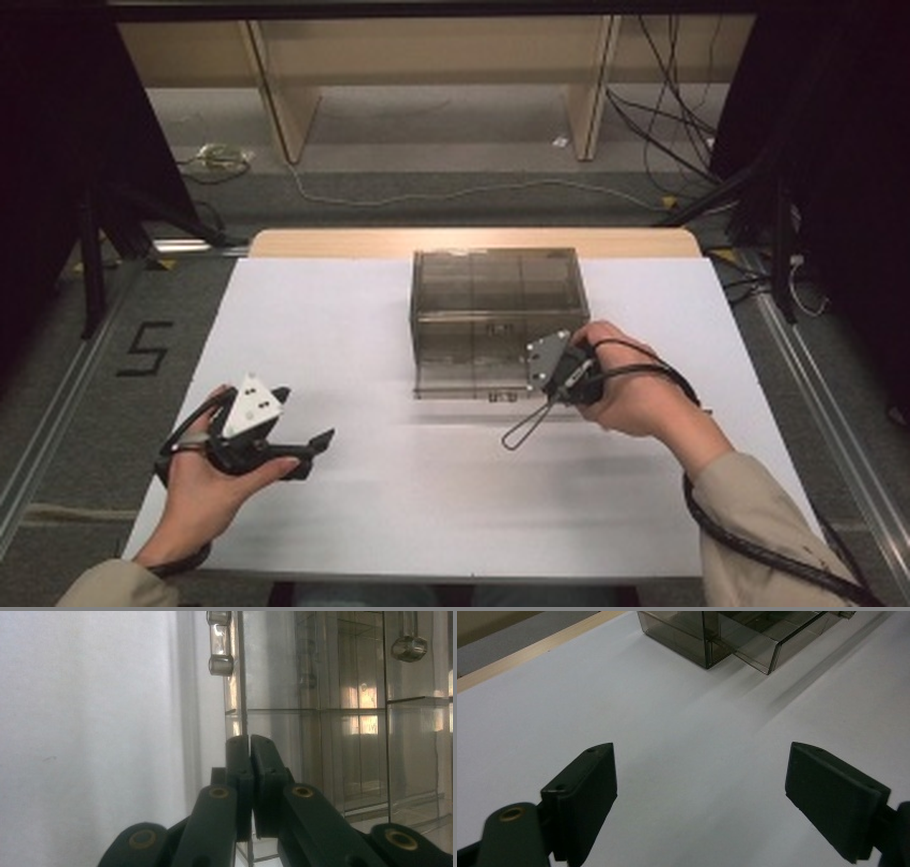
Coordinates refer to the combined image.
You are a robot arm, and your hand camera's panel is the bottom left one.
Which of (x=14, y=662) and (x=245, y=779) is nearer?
(x=245, y=779)

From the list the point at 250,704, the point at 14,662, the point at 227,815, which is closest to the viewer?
the point at 227,815

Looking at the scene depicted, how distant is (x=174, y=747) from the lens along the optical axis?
15.7 cm

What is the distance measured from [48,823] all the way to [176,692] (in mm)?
106

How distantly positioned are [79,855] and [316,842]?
0.465ft

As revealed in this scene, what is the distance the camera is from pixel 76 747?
0.134 meters

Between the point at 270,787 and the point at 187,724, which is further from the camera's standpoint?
the point at 187,724

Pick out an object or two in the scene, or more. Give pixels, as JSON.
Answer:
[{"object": "thin clear drawer wall", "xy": [242, 680]}]

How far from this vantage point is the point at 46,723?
0.129 m

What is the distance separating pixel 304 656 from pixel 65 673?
0.169 m

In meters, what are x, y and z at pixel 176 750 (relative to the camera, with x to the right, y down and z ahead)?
(-0.034, 0.008, 0.157)

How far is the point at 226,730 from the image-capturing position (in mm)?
169

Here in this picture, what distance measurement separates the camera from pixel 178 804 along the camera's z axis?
0.519 feet

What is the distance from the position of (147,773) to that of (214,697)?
69 mm

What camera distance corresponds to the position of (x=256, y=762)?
0.086 m

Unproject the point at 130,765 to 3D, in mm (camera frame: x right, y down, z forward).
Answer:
(-60, 17, 146)

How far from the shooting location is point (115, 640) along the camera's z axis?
143 millimetres

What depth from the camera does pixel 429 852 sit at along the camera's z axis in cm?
5.1
